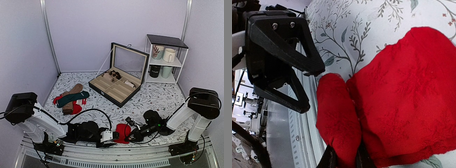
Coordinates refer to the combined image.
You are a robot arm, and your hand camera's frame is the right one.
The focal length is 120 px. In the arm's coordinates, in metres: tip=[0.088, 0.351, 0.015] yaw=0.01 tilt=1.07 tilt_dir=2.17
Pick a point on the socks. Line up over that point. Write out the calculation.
Socks: at (337, 119)
Where the gripper would land: (346, 144)
Gap right in the image ~ 0.008 m, after correcting for the viewing angle (in raw pixels, the point is left of the landing spot)
Gap up in the image ~ 0.022 m
Image right, in the arm's axes = (cos(yaw), sin(yaw)) = (cos(0.01), sin(0.01)) = (1.000, 0.010)
Image up, in the arm's axes = (-sin(yaw), cos(yaw)) = (-0.010, 1.000)
Move = gap right * image right + gap up * image up = 0.008 * (1.000, 0.010) + 0.022 * (-0.010, 1.000) = (0.008, 0.022) m
Goal = tip + move = (0.088, 0.351) + (0.008, 0.022) = (0.096, 0.373) m
Length of the move = sqrt(0.008**2 + 0.022**2) = 0.023 m
Lined up before the move (within 0.02 m)? 0.023 >= 0.02, so no
